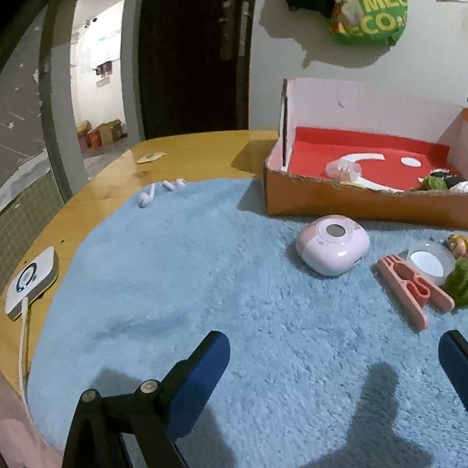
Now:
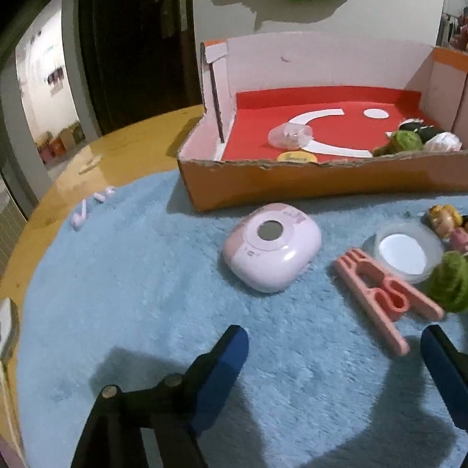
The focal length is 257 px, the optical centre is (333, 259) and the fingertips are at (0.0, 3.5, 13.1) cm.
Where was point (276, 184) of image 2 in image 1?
[337, 203]
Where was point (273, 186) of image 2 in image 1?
[335, 203]
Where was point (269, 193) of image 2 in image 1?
[330, 209]
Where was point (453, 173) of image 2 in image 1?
out of view
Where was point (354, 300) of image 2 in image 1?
[390, 290]
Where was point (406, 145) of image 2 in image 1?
[435, 187]
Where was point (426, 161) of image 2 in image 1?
[449, 199]
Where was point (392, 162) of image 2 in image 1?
[424, 197]
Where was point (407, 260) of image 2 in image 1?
[430, 268]
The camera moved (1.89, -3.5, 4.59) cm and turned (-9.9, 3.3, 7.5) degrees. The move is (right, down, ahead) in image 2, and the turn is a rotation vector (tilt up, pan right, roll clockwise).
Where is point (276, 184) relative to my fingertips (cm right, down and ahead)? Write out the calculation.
Match in image 1: (337, 203)
Lens distortion: too large to triangulate
Depth by eye ≈ 14.7 cm
Right of the camera ≈ -3.5 cm
Down from the camera ≈ -4.5 cm
From the fingertips = (right, down, depth) - fingertips = (-3.5, -4.5, 14.7) - (0.0, 3.5, 13.1) = (-3.5, -8.0, 1.6) cm
Would the fingertips close on that exact spot? no
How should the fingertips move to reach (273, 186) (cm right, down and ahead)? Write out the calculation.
Match in image 1: (335, 203)
Lens distortion: too large to triangulate
Depth by eye ≈ 14.8 cm
Right of the camera ≈ -3.7 cm
Down from the camera ≈ -4.4 cm
From the fingertips = (right, down, depth) - fingertips = (-3.7, -4.4, 14.8) - (0.0, 3.5, 13.1) = (-3.7, -7.9, 1.7) cm
Would the fingertips close on that exact spot? no
